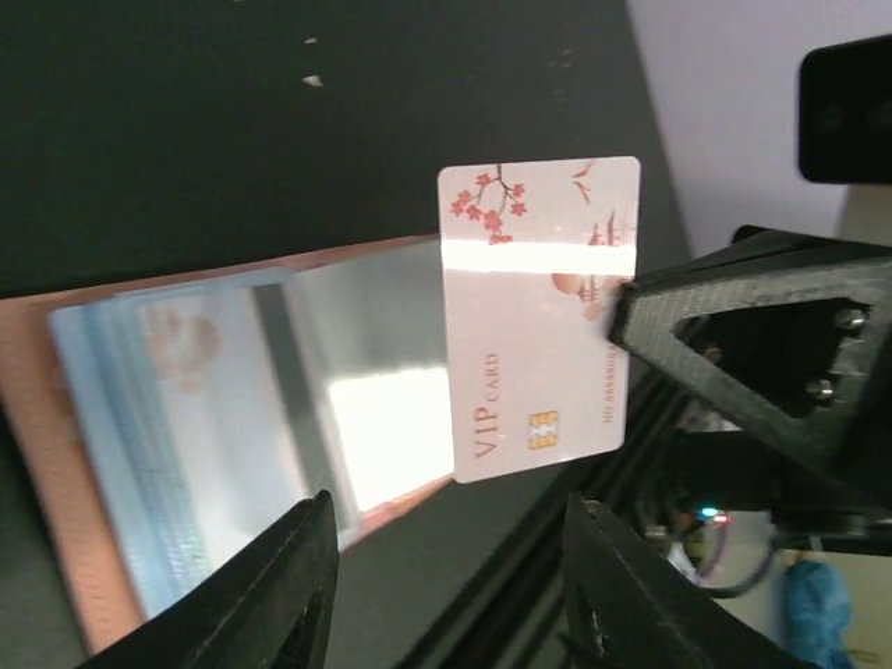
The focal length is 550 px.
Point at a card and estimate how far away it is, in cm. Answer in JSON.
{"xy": [537, 236], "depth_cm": 13.9}
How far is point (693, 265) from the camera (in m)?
0.162
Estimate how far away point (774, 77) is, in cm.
59.1
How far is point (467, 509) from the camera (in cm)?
25.3
